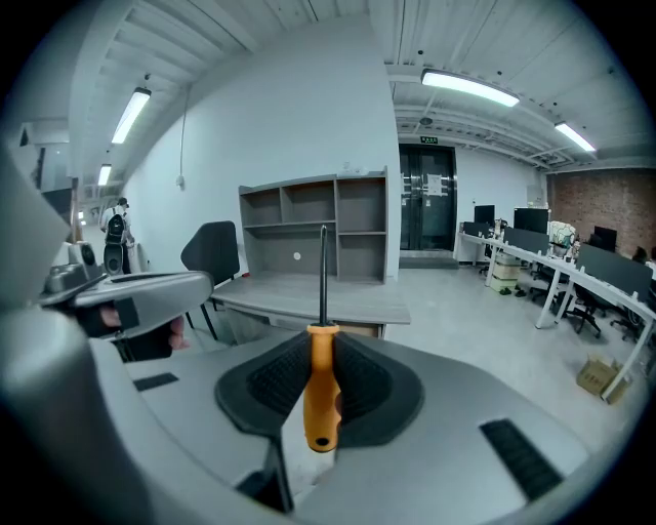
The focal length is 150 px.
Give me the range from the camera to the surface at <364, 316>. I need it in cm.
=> Close to 55.0 cm.
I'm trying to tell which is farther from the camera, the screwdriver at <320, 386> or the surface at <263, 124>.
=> The surface at <263, 124> sits farther back.
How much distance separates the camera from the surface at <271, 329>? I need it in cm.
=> Approximately 109.5 cm.
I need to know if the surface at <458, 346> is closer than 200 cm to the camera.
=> yes
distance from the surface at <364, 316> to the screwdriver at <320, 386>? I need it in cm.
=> Somewhere around 49.2 cm.
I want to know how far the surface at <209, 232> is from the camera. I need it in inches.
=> It's 30.7 in away.
